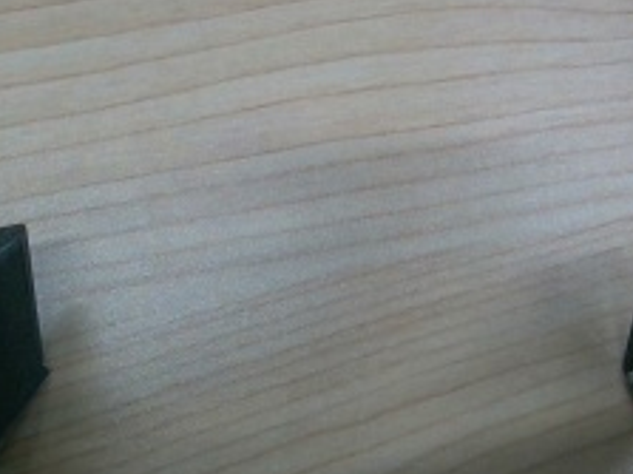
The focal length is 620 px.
### What is the distance between the camera and point (623, 361)? Use cm. Round it. Number only.
11

### what depth is point (217, 324) at
Use cm. Round it. Number only.
10

### Depth to point (384, 160), please. Use cm. Round it. Number only.
12

### How far is point (134, 333) from me, looking through this camera? Use cm. Round it. Number only.
10

### Range to point (112, 183)? Use cm. Round it. Number only.
11

### I want the one farther from the camera, point (18, 313) or point (319, 259).
point (319, 259)

